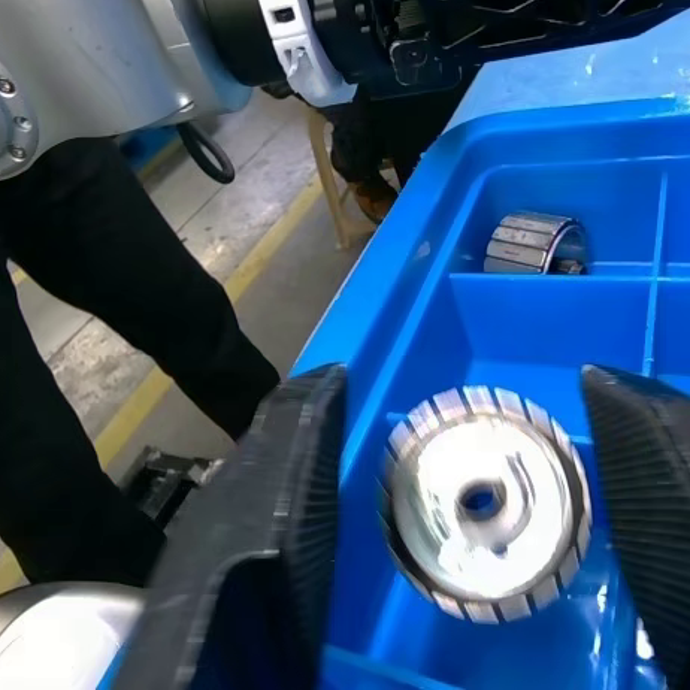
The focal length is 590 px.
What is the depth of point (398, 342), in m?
0.155
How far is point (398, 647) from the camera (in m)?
0.133
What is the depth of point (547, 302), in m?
0.163
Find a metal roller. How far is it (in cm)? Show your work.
Location: (487, 510)
Edge pixels: (486, 387), (486, 622)
Span in the image = 622 - 387 = 235 px
Actual span ≈ 3.9 cm
Distance = focal length · actual span / span in the image = 590 · 3.9 / 235 = 9.8 cm
